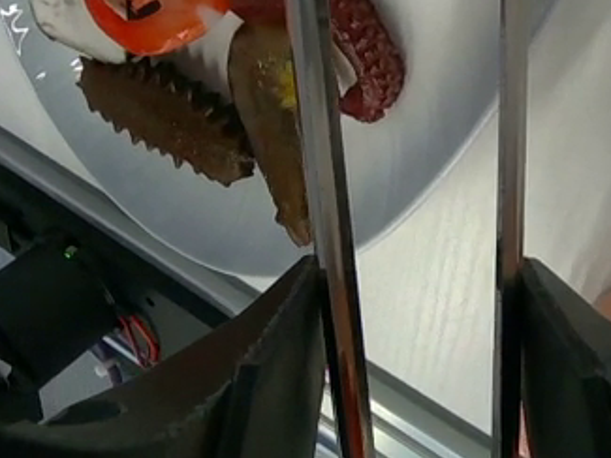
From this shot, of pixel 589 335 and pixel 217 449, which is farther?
pixel 589 335

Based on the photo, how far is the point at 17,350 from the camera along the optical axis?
385 millimetres

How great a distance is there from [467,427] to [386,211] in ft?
0.474

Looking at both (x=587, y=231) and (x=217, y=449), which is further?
(x=587, y=231)

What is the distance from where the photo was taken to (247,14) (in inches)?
8.57

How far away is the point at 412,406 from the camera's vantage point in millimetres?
334

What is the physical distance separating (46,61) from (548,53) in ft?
0.634

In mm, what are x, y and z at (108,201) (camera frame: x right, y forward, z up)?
(-99, 399, 15)

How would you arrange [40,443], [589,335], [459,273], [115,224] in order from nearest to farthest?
[40,443] < [589,335] < [459,273] < [115,224]

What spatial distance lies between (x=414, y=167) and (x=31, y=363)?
257 mm

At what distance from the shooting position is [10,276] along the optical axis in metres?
0.404

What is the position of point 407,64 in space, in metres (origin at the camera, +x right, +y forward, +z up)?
(0.029, 0.204, 0.046)

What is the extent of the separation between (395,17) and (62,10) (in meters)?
0.119

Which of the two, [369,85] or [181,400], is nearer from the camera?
[181,400]

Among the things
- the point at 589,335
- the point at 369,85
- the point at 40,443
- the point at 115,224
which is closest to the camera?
the point at 40,443

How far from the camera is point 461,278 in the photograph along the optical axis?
0.258 metres

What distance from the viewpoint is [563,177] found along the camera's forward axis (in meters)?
0.205

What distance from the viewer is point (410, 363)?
1.011 feet

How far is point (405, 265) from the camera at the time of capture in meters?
0.273

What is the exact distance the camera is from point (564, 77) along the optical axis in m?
0.186

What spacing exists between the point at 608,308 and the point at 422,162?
0.069m

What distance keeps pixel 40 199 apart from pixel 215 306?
12.0 centimetres

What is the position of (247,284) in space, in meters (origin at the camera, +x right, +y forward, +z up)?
(-0.026, 0.363, -0.026)
